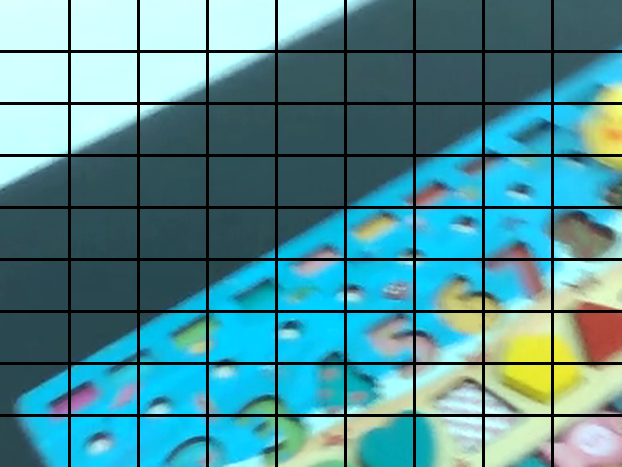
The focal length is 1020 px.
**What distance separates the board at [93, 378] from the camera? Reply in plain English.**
Maybe 52.1 cm.

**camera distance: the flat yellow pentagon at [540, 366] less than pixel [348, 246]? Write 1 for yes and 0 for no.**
1

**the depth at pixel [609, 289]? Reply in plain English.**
It's roughly 51.2 cm from the lens.

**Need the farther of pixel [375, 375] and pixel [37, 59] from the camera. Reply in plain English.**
Looks like pixel [37, 59].

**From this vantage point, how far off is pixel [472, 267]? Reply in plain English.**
Close to 53.7 cm.

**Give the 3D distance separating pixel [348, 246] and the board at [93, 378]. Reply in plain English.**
About 15.4 cm, straight-line.

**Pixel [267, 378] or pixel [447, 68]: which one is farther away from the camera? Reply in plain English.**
That's pixel [447, 68].

